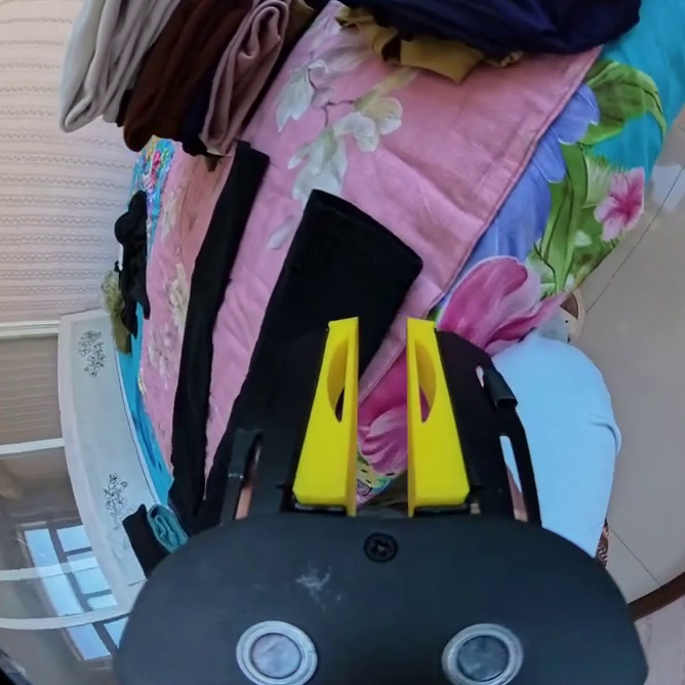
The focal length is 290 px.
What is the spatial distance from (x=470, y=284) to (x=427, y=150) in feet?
0.327

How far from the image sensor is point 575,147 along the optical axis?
4.35 inches

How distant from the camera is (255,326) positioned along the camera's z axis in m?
0.333

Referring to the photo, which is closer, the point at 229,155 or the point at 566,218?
the point at 566,218

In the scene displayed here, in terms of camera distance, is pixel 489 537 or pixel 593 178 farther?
pixel 593 178

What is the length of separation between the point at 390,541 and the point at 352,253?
0.630ft

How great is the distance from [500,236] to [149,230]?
3.579 feet

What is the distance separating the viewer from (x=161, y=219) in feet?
2.268

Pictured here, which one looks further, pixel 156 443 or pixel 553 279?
pixel 156 443

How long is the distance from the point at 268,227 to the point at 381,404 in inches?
8.90

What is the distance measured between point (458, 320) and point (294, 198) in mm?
204

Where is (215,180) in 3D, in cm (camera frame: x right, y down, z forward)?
(-22.4, -26.6, 42.1)

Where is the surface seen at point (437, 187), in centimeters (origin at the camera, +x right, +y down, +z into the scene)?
(6.2, -10.4, 16.8)

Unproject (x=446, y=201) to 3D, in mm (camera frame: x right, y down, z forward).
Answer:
(67, -93, 167)

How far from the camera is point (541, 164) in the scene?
0.123 m

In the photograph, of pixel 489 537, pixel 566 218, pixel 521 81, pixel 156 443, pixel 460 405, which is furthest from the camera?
pixel 156 443

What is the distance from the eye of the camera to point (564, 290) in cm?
18.6

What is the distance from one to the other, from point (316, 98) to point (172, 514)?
3.997 ft

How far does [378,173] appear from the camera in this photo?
0.196 meters

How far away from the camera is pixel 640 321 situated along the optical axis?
16.02 inches

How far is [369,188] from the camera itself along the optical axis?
0.204m

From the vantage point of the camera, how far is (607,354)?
1.522 ft

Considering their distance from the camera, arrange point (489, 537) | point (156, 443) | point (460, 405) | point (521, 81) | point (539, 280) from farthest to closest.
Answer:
point (156, 443)
point (539, 280)
point (521, 81)
point (460, 405)
point (489, 537)
